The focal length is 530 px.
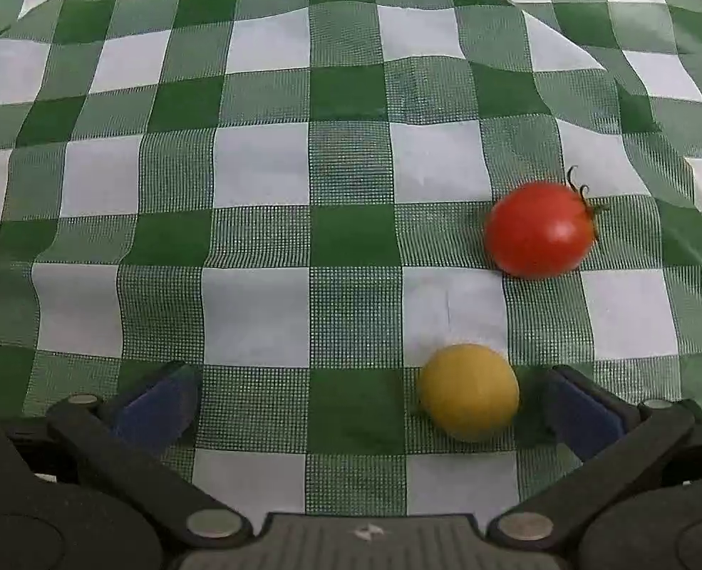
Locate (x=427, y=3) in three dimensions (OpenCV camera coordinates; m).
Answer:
(0.031, -0.113, 0.191)

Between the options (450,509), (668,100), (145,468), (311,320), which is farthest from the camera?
(668,100)

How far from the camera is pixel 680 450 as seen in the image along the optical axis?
77 millimetres

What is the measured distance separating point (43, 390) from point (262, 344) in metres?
0.075

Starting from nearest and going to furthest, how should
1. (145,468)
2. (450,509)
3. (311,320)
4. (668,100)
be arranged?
(145,468) → (450,509) → (311,320) → (668,100)

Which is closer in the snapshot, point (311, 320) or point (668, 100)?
point (311, 320)

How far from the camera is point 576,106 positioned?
0.177 m

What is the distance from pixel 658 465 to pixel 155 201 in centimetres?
16.2

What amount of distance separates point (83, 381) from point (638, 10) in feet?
0.892

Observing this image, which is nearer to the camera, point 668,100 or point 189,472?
point 189,472

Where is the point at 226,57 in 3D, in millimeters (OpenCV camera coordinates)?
(-50, -88, 189)

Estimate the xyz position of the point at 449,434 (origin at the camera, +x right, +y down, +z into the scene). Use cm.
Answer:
(2.6, 4.1, 13.8)

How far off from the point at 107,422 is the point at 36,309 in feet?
0.280

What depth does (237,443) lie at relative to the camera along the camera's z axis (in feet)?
0.468

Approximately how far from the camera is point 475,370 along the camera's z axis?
132mm

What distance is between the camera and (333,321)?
0.156 metres

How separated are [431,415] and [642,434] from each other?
0.213 feet

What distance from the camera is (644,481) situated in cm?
7.0

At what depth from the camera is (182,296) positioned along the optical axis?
6.25 inches

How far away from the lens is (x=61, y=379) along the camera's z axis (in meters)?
0.149

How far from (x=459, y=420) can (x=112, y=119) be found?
162mm

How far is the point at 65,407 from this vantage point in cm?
9.0

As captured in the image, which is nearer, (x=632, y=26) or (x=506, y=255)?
(x=506, y=255)
